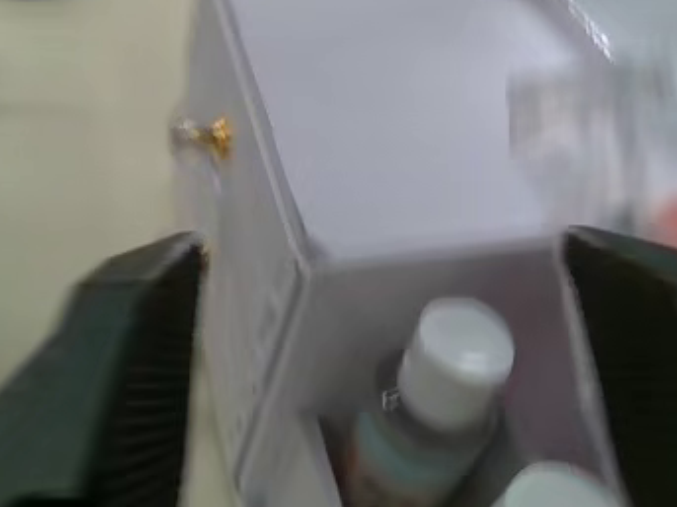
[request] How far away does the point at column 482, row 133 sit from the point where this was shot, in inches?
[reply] 8.9 inches
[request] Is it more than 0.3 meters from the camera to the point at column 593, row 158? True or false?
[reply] False
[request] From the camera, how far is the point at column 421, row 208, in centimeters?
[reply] 19.5 centimeters
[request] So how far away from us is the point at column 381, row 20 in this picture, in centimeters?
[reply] 26.0 centimeters
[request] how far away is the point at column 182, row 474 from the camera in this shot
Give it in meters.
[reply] 0.084 meters
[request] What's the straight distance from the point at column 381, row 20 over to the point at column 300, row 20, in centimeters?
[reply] 3.0 centimeters
